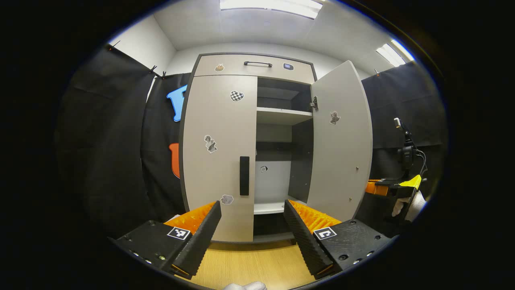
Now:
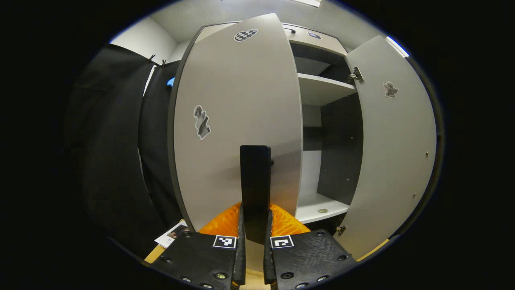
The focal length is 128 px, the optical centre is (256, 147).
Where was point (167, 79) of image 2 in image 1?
[167, 92]
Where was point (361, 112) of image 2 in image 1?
[313, 133]
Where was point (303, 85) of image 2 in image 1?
[270, 116]
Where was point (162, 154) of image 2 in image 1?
[162, 158]
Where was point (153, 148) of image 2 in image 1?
[154, 152]
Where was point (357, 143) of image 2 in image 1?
[309, 155]
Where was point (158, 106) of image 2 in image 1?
[159, 116]
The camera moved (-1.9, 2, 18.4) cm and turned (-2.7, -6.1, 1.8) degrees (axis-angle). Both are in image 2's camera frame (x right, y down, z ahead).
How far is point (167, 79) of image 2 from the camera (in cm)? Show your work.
Match in image 1: (167, 92)
Lens distortion: too large to triangulate
Estimated depth ≈ 59.9 cm
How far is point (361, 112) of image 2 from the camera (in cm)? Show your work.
Match in image 1: (313, 133)
Lens distortion: too large to triangulate
Estimated depth ≈ 25.7 cm
